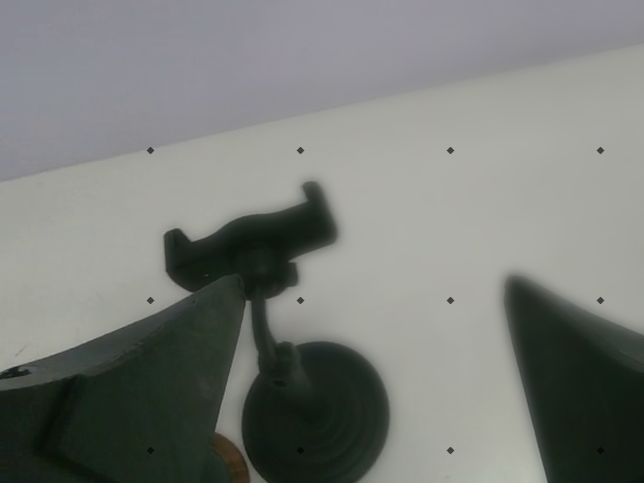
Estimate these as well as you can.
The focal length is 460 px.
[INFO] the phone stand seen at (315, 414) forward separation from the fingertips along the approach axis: 1.0 inches.
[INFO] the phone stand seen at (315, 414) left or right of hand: Left.
